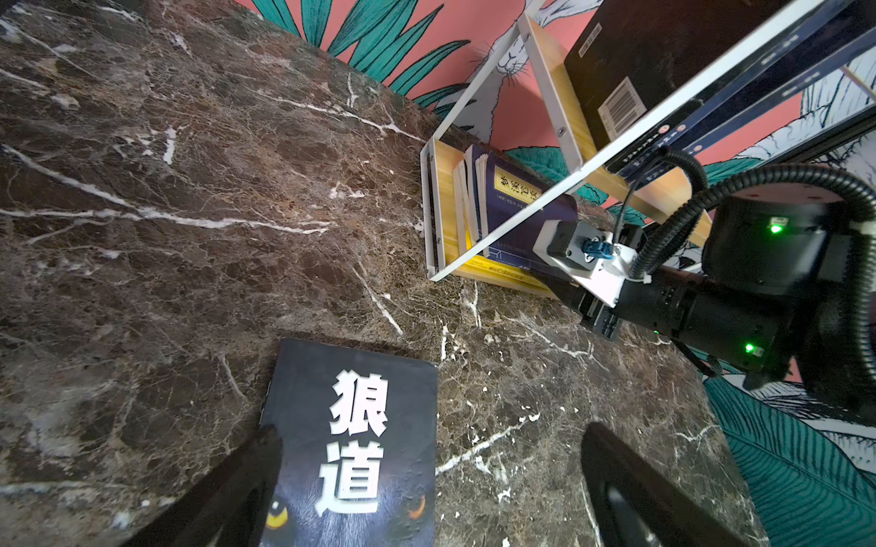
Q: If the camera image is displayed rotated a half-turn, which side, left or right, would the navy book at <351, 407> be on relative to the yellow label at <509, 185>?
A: right
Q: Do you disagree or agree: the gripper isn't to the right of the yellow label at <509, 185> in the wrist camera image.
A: agree
